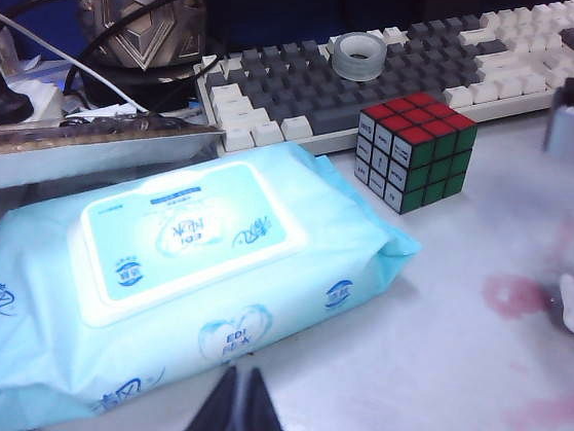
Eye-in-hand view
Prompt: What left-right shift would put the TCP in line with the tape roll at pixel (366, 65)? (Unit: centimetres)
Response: 7.0 cm to the right

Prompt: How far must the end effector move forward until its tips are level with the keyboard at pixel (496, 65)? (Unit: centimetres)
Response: 33.8 cm

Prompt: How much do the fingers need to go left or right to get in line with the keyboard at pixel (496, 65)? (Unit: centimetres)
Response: 18.4 cm to the right

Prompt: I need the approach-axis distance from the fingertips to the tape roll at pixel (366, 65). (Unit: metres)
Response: 0.323 m

